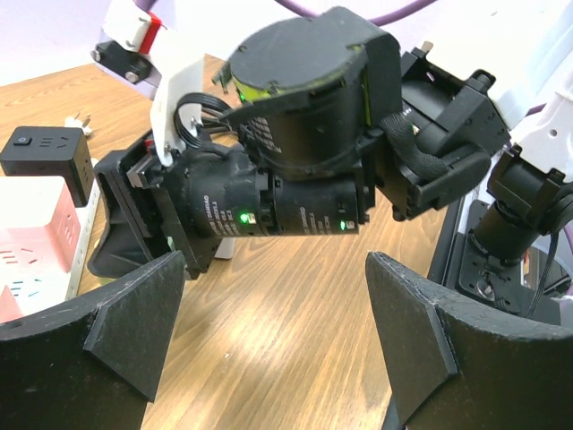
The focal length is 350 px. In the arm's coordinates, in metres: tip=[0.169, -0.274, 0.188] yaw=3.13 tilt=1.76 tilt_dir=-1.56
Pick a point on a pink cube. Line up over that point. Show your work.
Pink cube: at (38, 217)
Where the gripper would land: (246, 422)
Error right in the image ≈ -0.172 m
Error up in the image ≈ 0.100 m
Image right, in the arm's axes = (cos(yaw), sin(yaw)) = (cos(3.13), sin(3.13)) = (-1.000, 0.012)
Image up, in the arm's axes = (-sin(yaw), cos(yaw)) = (-0.012, -1.000)
Move = error right × image right + error up × image up = -0.172 × (-1.000, 0.012) + 0.100 × (-0.012, -1.000) = (0.171, -0.102) m
New position = tip + move = (0.169, -0.274) + (0.171, -0.102) = (0.340, -0.376) m
Distance to move = √(0.171² + (-0.102)²) = 0.199 m
Already lined up (within 0.02 m)? 0.199 ≥ 0.02, so no
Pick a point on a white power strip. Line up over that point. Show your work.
White power strip: at (37, 293)
Where the gripper would land: (246, 422)
Error right in the image ≈ -0.179 m
Error up in the image ≈ 0.074 m
Image right, in the arm's axes = (cos(yaw), sin(yaw)) = (cos(3.13), sin(3.13)) = (-1.000, 0.012)
Image up, in the arm's axes = (-sin(yaw), cos(yaw)) = (-0.012, -1.000)
Move = error right × image right + error up × image up = -0.179 × (-1.000, 0.012) + 0.074 × (-0.012, -1.000) = (0.178, -0.076) m
New position = tip + move = (0.169, -0.274) + (0.178, -0.076) = (0.347, -0.350) m
Distance to move = √(0.178² + (-0.076)²) = 0.194 m
Already lined up (within 0.02 m)? 0.194 ≥ 0.02, so no
